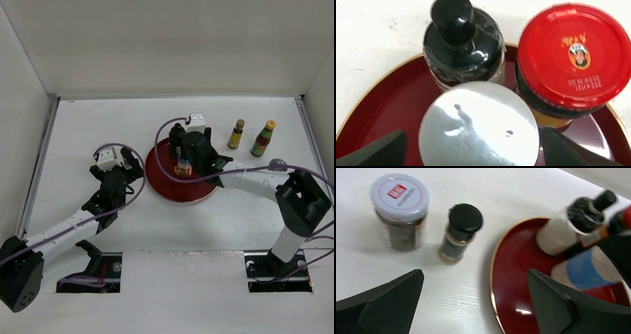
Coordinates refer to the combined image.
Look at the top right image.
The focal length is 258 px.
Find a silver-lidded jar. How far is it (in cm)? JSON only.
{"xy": [479, 132], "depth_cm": 12.2}
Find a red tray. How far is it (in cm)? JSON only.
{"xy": [370, 122], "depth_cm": 28.3}
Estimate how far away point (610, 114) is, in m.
0.248
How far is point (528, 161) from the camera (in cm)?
11.7
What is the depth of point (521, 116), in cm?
12.3
